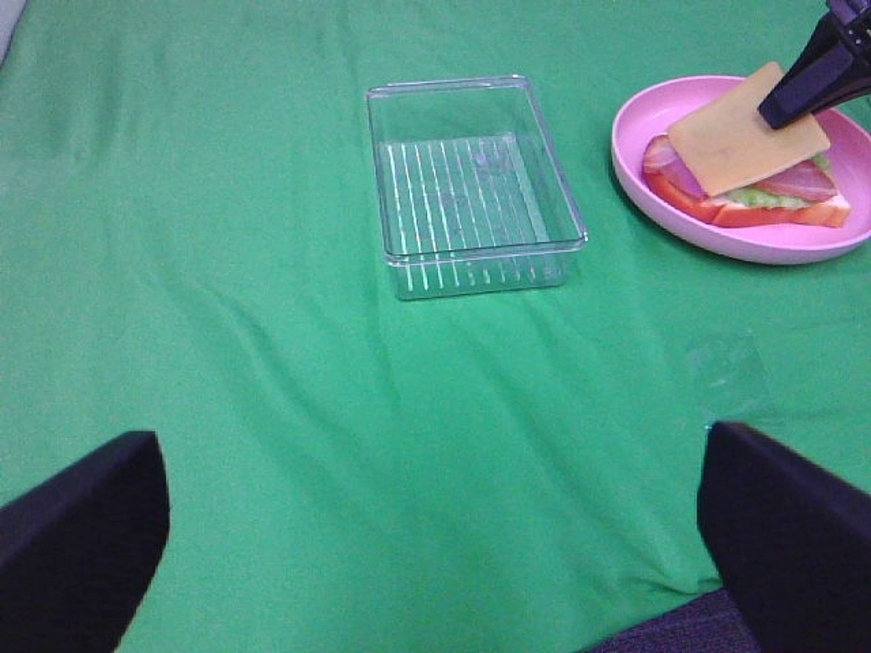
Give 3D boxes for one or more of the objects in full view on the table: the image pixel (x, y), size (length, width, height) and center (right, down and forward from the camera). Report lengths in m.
1. clear plastic basket: [474, 192]; [0.192, 0.132, 0.048]; [0.022, -0.108, 0.500] m

